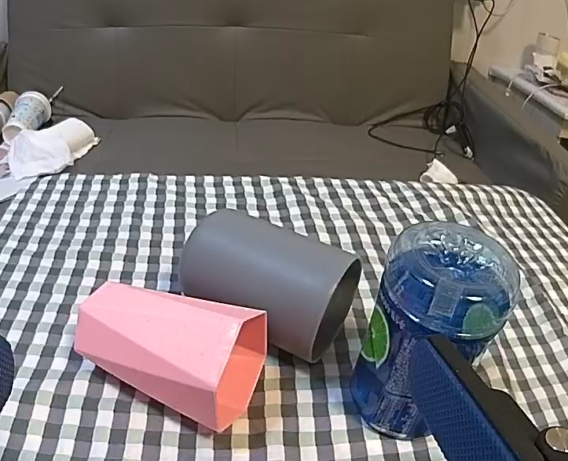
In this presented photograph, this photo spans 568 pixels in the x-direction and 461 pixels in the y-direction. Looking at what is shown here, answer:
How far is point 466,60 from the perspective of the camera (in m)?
1.284

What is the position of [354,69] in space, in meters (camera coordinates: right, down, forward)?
(0.188, -0.403, 1.174)

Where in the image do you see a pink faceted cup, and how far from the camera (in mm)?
(177,353), 228 mm

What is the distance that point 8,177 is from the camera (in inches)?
32.65

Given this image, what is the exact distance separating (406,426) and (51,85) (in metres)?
1.149

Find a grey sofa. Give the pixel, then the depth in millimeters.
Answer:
(229, 71), 1132 millimeters

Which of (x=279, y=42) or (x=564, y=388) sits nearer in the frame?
(x=564, y=388)

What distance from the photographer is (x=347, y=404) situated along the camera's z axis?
27.9 cm

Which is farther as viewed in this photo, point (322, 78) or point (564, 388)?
point (322, 78)

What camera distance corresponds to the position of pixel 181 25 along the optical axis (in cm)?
107.7

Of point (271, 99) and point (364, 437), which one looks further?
point (271, 99)

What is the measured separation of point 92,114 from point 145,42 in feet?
0.737

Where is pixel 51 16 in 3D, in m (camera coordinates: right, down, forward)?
(-0.564, -0.531, 1.013)

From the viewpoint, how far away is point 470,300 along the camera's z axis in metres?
0.211

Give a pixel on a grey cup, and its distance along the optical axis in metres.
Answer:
(268,283), 0.278 metres

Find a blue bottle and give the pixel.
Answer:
[433,326]

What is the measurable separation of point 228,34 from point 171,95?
20.5 cm

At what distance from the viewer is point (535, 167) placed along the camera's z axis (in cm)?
92.0

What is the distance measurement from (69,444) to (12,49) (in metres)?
1.138

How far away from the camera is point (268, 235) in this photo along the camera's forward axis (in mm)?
298

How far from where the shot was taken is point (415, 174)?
3.341ft
